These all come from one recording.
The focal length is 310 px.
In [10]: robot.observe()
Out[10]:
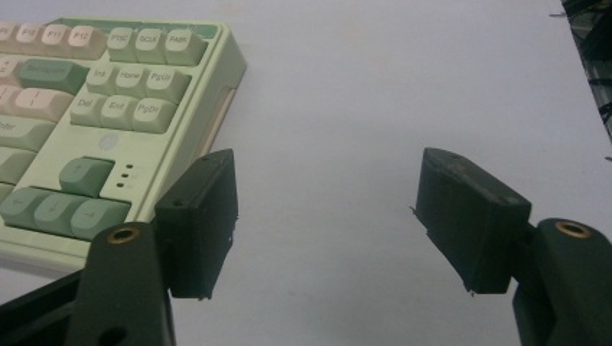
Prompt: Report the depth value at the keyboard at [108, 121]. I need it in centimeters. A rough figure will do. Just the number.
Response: 16

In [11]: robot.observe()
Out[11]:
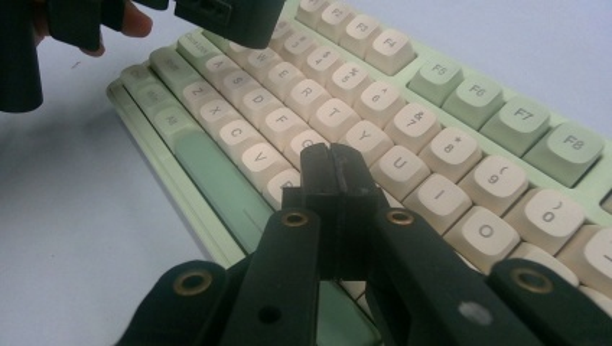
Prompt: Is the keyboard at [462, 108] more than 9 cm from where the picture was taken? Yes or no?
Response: yes

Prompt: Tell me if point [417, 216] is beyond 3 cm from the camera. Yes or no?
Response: yes

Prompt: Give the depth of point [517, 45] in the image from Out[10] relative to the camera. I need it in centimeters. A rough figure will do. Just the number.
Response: 20

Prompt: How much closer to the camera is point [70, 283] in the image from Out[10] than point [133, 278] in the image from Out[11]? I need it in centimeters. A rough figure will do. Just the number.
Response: 8

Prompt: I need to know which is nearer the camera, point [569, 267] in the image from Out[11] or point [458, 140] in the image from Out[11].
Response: point [569, 267] in the image from Out[11]

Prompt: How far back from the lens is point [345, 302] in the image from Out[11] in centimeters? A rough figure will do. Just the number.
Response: 10

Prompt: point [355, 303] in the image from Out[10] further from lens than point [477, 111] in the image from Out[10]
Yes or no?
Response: no

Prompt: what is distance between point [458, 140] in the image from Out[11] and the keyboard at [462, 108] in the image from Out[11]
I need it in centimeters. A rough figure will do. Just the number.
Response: 2

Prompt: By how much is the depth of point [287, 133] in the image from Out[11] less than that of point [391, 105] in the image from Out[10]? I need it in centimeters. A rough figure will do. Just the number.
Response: 5

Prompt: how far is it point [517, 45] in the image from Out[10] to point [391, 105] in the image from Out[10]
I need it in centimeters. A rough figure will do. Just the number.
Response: 10

